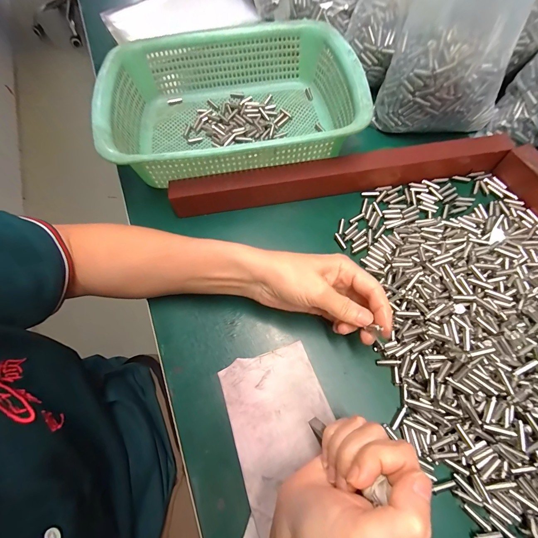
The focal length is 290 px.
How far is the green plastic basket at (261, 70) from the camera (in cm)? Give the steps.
Opposite edges: (90, 123), (364, 73)
Real size ≈ 34.9 cm
Apparent size = √((364 - 90)² + (123 - 73)²) = 279 px
Distance from the camera = focal length · real size / apparent size = 290 · 34.9 / 279 = 36.3 cm
